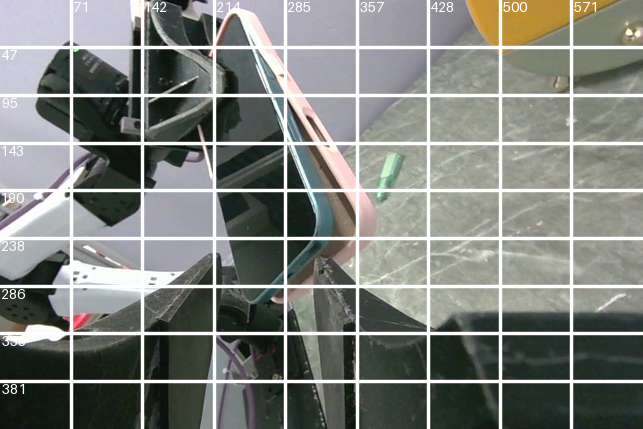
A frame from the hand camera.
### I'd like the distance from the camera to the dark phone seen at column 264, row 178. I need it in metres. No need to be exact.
About 0.18 meters

